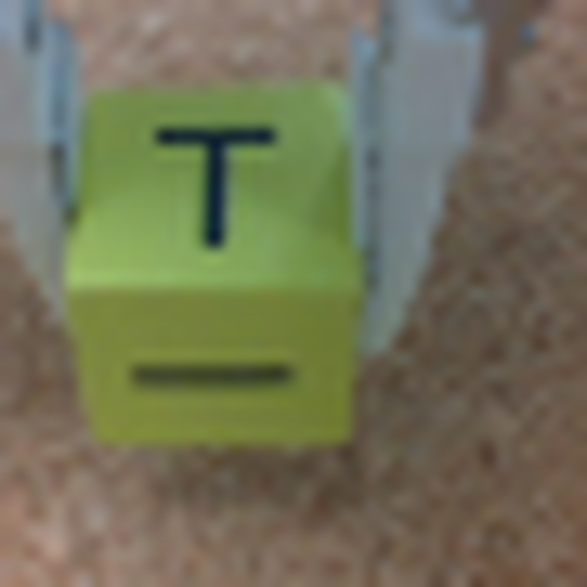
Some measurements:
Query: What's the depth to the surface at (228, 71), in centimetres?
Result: 28.2cm or so.
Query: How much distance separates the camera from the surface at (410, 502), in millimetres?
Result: 214mm.
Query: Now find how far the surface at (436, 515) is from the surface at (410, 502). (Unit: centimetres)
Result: ~0.5cm
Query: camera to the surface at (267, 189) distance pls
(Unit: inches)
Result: Maybe 7.5in.
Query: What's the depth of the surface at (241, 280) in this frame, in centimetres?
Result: It's 18.4cm away.
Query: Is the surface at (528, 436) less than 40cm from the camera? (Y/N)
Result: Y
